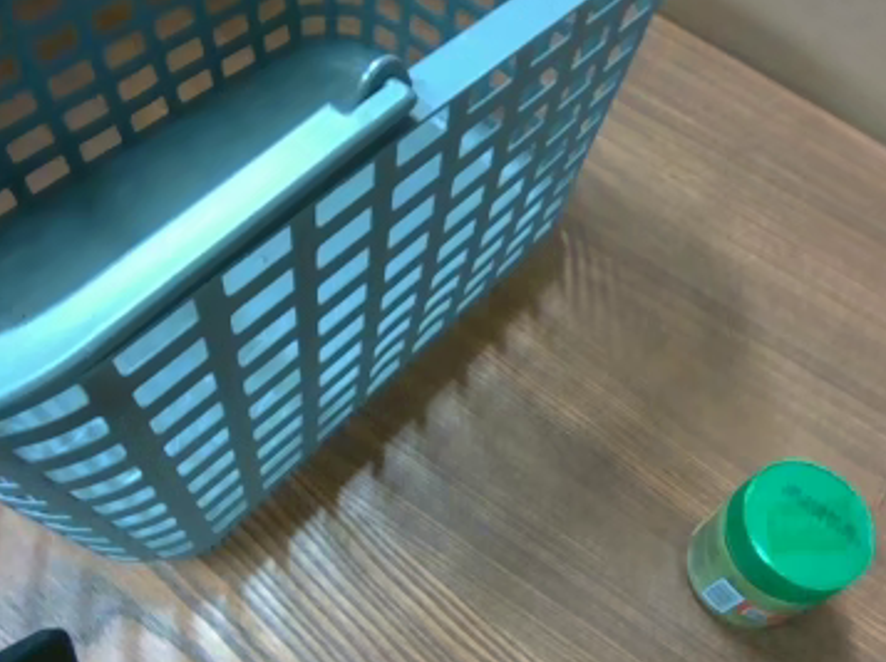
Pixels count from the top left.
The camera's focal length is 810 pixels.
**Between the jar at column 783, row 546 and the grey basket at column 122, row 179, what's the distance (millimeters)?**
Measured in 3D, the distance from the jar at column 783, row 546 to the grey basket at column 122, row 179 is 445 millimeters.

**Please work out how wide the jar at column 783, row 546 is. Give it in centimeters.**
The estimated width of the jar at column 783, row 546 is 6.2 centimeters.

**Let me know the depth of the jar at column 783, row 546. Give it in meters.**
The jar at column 783, row 546 appears at a camera distance of 0.375 meters.

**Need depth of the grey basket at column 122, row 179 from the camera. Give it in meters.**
The grey basket at column 122, row 179 appears at a camera distance of 0.510 meters.

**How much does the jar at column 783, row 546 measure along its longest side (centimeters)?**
End to end, the jar at column 783, row 546 spans about 9.7 centimeters.

